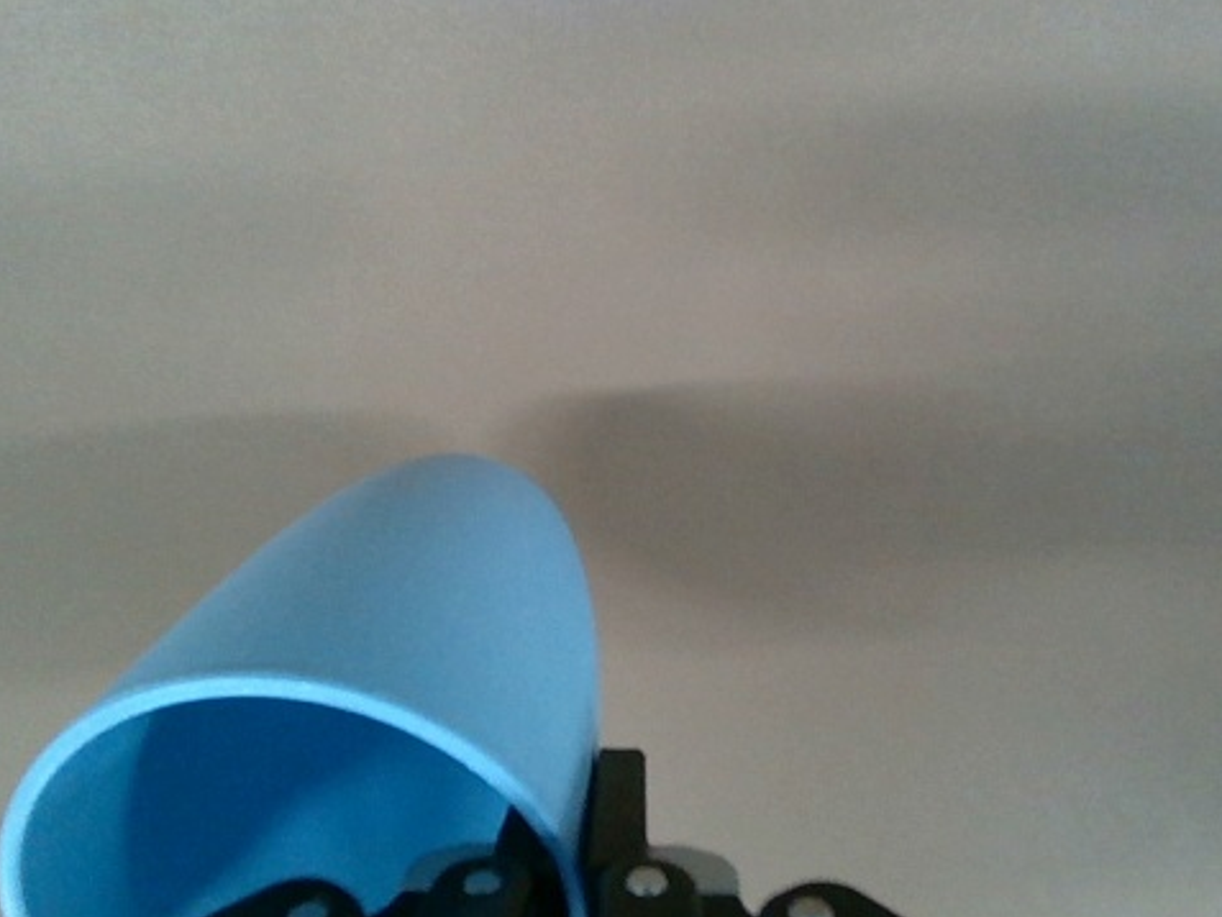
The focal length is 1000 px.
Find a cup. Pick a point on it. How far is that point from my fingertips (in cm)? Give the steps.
Where the fingertips would meet: at (592, 810), depth ≈ 16.4 cm
Cup: at (380, 687), depth ≈ 12.0 cm
Ahead = object depth − fingertip depth = 12.0 − 16.4 = -4.4 cm
Right of the fingertips ≈ -2.3 cm
Down from the fingertips ≈ -3.1 cm
Distance = √(ahead² + right² + down²) = √((-4.4)² + (-2.3)² + (-3.1)²) = 5.9 cm
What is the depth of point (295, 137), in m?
0.248
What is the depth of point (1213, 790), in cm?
34.2
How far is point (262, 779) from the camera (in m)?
0.186
